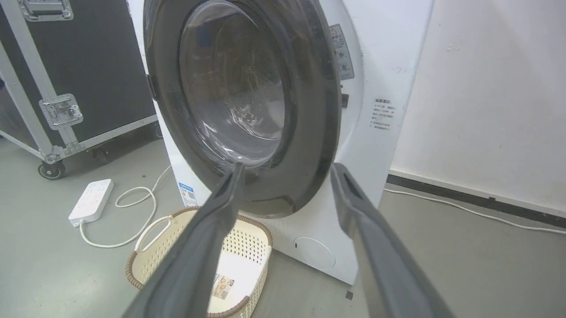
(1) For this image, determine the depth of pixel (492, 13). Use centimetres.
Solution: 55.9
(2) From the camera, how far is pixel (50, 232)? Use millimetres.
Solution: 709
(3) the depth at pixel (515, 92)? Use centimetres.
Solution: 60.7
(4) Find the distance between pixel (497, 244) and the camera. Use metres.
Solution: 0.649
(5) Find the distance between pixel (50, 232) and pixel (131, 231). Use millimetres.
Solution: 300
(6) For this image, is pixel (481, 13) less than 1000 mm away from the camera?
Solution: yes
